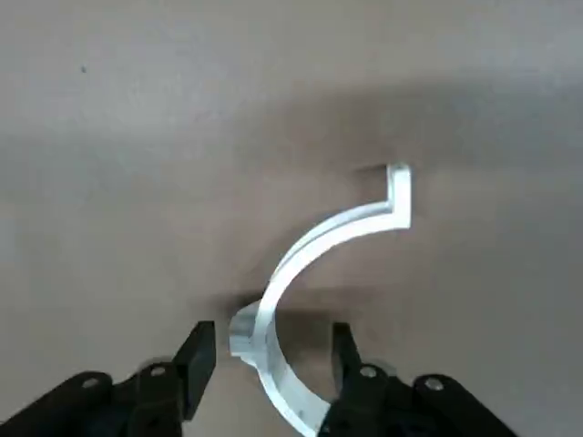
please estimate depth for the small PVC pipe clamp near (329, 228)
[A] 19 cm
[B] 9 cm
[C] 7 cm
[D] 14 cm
D
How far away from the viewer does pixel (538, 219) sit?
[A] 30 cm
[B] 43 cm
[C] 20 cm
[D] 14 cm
D
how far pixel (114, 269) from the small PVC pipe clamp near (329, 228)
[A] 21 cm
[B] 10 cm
B
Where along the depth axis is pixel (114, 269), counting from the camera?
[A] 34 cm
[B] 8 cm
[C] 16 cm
C
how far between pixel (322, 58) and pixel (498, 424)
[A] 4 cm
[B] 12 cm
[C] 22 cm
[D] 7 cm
B
